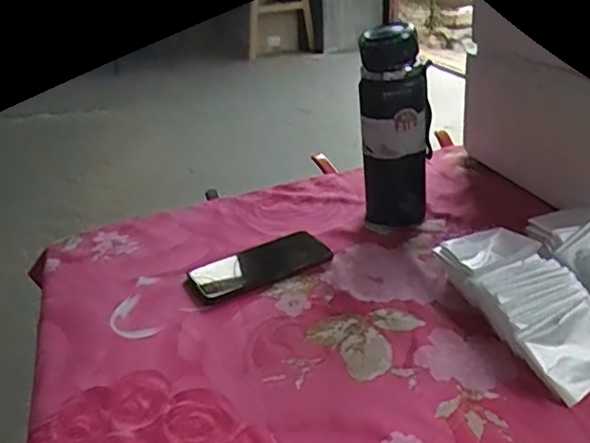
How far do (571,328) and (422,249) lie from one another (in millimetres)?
205

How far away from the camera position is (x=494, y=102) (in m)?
0.83

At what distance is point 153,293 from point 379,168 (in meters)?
0.30

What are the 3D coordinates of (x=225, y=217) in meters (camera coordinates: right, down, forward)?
(-0.091, -0.005, 0.792)

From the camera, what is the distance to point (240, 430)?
19.43 inches

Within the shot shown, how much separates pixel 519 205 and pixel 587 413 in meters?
0.35

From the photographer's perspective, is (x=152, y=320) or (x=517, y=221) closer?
(x=152, y=320)

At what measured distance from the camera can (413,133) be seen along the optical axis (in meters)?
0.69

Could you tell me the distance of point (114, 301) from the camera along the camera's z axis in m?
0.66

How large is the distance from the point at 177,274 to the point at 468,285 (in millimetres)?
320

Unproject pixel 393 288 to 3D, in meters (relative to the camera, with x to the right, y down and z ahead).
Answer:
(0.104, 0.071, 0.637)

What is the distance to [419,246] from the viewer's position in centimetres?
70.0

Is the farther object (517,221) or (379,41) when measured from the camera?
(517,221)

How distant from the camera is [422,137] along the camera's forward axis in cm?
70.7

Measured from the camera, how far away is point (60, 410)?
530 millimetres

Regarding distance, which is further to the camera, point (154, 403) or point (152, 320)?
point (152, 320)

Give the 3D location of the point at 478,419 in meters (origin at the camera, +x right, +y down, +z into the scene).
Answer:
(0.147, 0.158, 0.483)

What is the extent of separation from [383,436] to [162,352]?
228mm

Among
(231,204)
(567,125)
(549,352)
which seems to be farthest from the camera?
(231,204)

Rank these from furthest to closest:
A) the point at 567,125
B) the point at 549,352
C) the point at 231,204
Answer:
1. the point at 231,204
2. the point at 567,125
3. the point at 549,352

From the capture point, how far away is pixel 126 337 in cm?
60.8

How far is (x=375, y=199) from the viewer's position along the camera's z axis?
745 mm

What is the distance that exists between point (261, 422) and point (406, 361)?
0.465ft
